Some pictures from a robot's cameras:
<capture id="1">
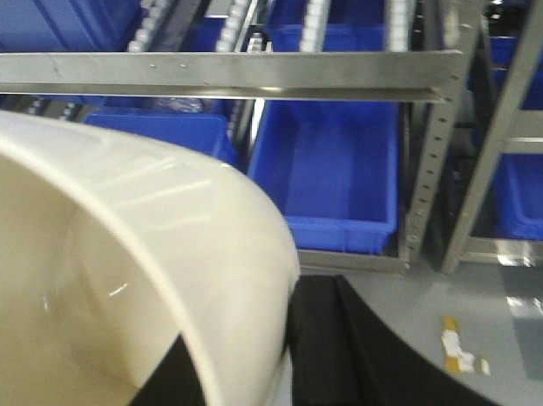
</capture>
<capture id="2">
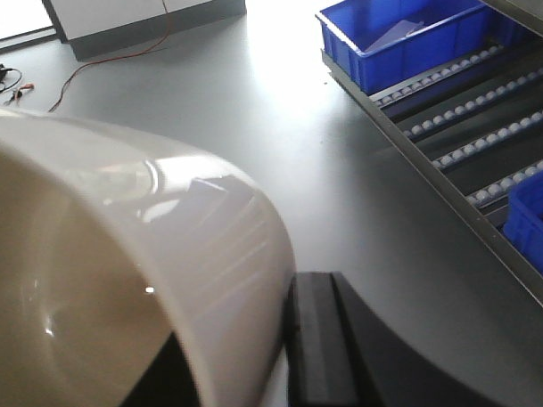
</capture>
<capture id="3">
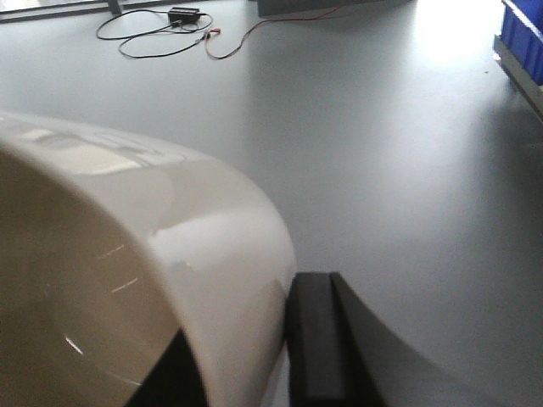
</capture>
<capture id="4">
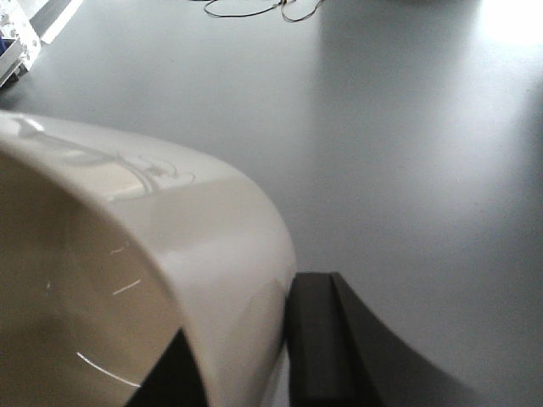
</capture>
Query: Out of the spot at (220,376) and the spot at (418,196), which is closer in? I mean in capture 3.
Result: It looks like the spot at (220,376) is nearer.
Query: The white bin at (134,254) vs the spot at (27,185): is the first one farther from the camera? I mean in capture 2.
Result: No
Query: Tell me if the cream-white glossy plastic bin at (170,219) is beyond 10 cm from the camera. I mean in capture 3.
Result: No
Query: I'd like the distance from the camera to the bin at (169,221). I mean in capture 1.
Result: Looks like 8.7 cm.
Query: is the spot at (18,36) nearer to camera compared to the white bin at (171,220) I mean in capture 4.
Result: No
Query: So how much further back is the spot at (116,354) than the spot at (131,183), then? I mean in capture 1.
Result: 7.3 cm farther.
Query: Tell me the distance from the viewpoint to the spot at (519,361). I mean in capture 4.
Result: 99.2 cm.
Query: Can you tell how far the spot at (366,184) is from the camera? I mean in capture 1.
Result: It's 111.1 cm away.
